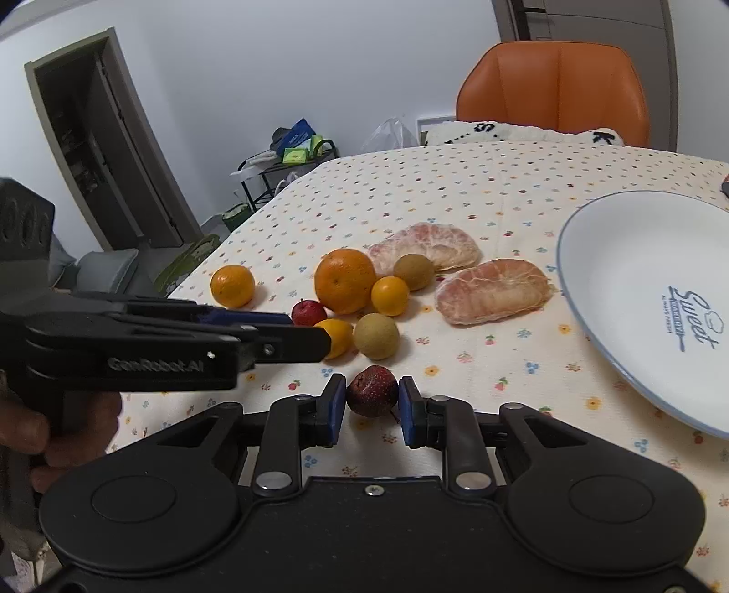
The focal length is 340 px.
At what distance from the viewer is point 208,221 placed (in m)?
2.580

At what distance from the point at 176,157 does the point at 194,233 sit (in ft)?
2.141

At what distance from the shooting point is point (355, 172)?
0.462 meters

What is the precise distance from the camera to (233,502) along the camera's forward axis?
0.048 meters

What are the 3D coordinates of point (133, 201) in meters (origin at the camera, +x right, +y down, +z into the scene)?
(-2.211, -0.917, 2.455)

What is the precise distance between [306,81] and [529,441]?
2.010 meters

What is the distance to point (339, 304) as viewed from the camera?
0.719ft

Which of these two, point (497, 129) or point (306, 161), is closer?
point (497, 129)

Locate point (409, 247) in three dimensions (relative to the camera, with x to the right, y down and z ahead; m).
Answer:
(0.026, -0.040, 0.249)

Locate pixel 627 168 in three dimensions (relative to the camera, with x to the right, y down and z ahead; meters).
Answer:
(0.301, -0.159, 0.299)

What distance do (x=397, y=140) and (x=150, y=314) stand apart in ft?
4.957

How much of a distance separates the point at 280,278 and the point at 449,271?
148mm

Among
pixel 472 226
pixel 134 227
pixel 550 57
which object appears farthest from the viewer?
pixel 134 227

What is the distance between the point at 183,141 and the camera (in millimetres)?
2128

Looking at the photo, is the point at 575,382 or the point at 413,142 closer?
the point at 575,382

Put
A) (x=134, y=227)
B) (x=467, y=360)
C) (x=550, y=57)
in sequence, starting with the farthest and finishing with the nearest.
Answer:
(x=134, y=227) → (x=550, y=57) → (x=467, y=360)

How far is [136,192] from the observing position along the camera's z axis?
2335 mm

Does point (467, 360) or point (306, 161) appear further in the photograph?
point (306, 161)

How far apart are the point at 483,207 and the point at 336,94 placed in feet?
5.531

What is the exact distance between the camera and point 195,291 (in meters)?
0.327

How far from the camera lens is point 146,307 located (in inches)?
6.29

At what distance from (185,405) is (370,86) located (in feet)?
5.793

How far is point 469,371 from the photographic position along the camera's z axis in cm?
17.3
